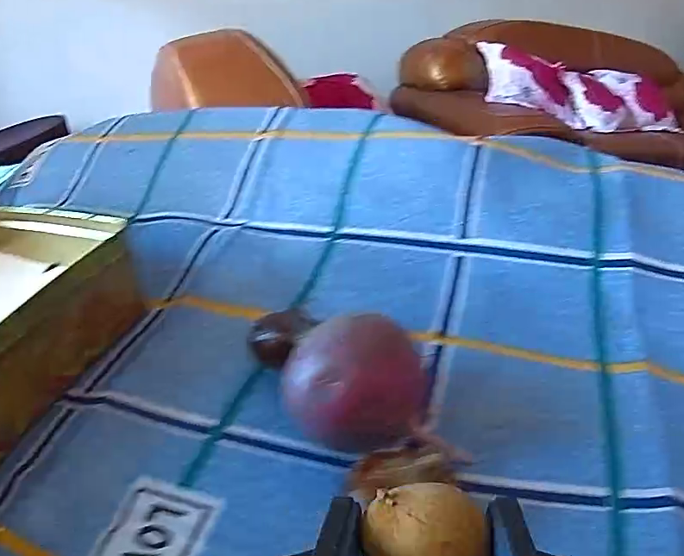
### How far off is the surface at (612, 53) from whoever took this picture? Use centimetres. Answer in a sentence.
The surface at (612, 53) has a depth from the camera of 259.9cm.

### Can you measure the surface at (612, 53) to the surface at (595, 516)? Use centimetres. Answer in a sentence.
The surface at (612, 53) and the surface at (595, 516) sit about 317.1cm from each other.

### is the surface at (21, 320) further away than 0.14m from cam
Yes

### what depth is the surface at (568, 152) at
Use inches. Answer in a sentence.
The surface at (568, 152) sits 13.2in from the camera.

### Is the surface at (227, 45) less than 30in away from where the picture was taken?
No

